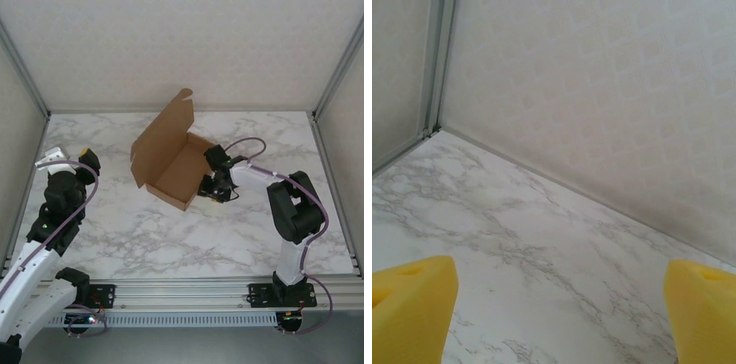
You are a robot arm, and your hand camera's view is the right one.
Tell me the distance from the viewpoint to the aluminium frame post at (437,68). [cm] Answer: 56.5 cm
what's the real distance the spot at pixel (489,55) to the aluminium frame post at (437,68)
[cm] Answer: 10.7 cm
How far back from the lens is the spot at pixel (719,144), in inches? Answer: 20.3 in
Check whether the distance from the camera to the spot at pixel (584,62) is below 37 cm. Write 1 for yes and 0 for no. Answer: 0
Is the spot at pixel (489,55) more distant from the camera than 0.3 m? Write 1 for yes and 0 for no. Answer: 1
